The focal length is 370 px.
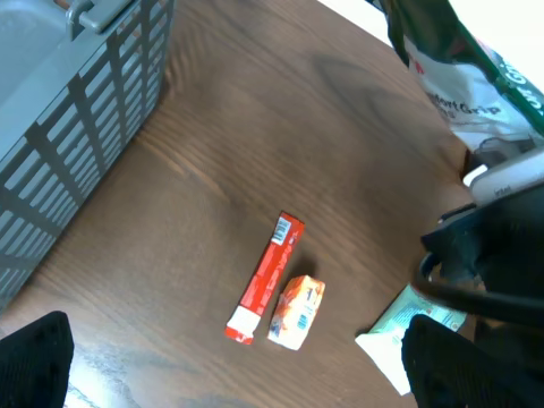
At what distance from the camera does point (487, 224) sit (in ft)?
0.48

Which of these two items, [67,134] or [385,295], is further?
[385,295]

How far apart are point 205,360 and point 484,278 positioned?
1.049ft

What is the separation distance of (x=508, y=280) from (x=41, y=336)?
0.16m

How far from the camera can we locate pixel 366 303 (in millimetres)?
461

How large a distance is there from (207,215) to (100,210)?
0.12 metres

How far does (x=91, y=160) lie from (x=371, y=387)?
0.39 metres

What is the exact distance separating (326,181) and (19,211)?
35.3 cm

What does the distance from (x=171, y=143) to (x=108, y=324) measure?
8.68 inches

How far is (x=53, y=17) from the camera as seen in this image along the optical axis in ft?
1.41

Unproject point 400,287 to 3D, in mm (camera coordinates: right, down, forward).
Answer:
(161, 105, 478)

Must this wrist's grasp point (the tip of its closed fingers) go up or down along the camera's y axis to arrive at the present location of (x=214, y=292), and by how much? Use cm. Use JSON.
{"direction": "down", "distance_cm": 6.7}

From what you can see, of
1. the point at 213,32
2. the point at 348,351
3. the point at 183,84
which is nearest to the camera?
the point at 348,351

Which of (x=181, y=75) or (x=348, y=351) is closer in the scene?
(x=348, y=351)

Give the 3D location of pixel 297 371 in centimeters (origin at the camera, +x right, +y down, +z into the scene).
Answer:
(2.8, 18.9, 41.8)

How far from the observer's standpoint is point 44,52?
42.0cm

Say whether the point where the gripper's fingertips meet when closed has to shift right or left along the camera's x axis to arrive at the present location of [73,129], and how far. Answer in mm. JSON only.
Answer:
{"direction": "left", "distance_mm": 125}

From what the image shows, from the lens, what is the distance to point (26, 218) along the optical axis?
0.25 meters

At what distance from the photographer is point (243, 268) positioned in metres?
0.43

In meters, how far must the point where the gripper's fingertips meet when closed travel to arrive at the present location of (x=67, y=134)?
0.20

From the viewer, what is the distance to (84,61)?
0.20 meters

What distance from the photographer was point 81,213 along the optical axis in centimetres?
39.6

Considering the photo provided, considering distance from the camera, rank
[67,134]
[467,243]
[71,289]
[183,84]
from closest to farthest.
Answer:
[467,243] → [67,134] → [71,289] → [183,84]

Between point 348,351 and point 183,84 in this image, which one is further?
point 183,84

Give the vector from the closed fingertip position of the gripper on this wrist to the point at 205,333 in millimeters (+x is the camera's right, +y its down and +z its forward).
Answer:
(-65, 109, 306)

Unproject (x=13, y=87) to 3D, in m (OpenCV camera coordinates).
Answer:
(-0.301, -0.135, 0.400)

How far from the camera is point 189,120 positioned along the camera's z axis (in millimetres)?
459
